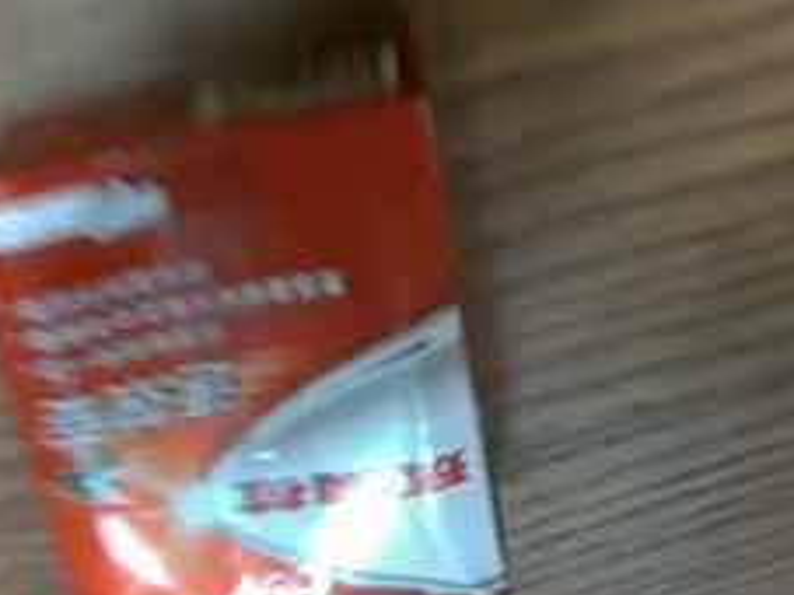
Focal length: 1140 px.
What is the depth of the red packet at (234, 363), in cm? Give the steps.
Actual span ~ 6.7 cm
Endpoints: (17, 407), (459, 319)
Apparent span = sqrt((459 - 17)**2 + (407 - 319)**2) = 451 px
Depth = focal length * actual span / apparent span = 1140 * 6.7 / 451 = 16.9 cm
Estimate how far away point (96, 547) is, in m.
0.18
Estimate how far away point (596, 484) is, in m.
0.21
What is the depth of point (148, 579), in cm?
17.9
